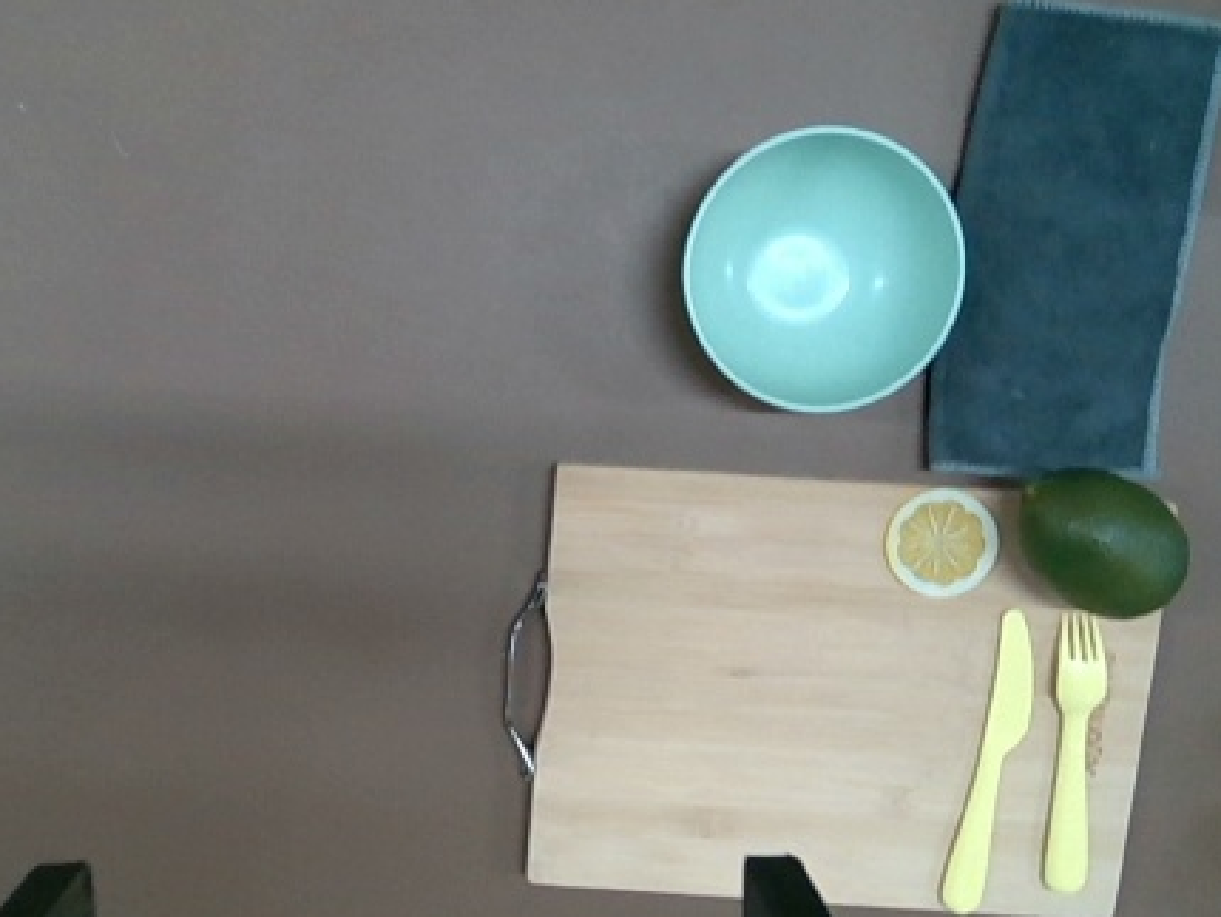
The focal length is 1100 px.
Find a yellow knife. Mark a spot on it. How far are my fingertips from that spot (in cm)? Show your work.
Where the fingertips would meet: at (422, 875), depth ≈ 16.4 cm
Yellow knife: at (1009, 714), depth ≈ 59.1 cm
Forward = object depth − fingertip depth = 59.1 − 16.4 = 42.7 cm
Right of the fingertips ≈ 28.9 cm
Down from the fingertips ≈ 6.9 cm
Total distance = √(forward² + right² + down²) = √(42.7² + 28.9² + 6.9²) = 52.0 cm
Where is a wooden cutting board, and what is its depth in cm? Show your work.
Position in the image: (756, 696)
Opposite edges: (551, 673), (1146, 712)
Apparent size = √((1146 − 551)² + (712 − 673)²) = 596 px
Real size ≈ 32.5 cm
Distance from the camera = focal length × real size / apparent size = 1100 × 32.5 / 596 = 60.0 cm
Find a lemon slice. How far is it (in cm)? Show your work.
Position in the image: (938, 535)
Opposite edges: (887, 543), (998, 543)
Apparent size = 998 − 887 = 111 px
Real size ≈ 5.8 cm
Distance from the camera = focal length × real size / apparent size = 1100 × 5.8 / 111 = 57.5 cm
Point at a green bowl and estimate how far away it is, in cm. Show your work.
Position in the image: (824, 259)
Opposite edges: (824, 126), (824, 410)
Apparent size = 410 − 126 = 284 px
Real size ≈ 13.6 cm
Distance from the camera = focal length × real size / apparent size = 1100 × 13.6 / 284 = 52.7 cm
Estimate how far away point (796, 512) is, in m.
0.580
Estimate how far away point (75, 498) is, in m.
0.594
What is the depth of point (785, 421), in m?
0.582
